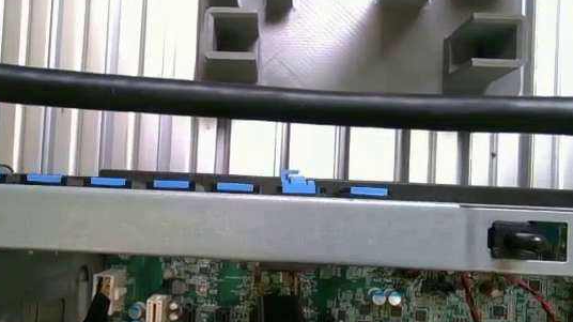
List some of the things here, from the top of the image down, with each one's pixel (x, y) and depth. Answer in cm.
gray plastic holder: [231, 34]; 25.6 cm
gray plastic holder: [485, 48]; 25.2 cm
blue plastic clip: [30, 178]; 13.0 cm
blue plastic clip: [292, 182]; 14.1 cm
blue plastic clip: [157, 184]; 13.3 cm

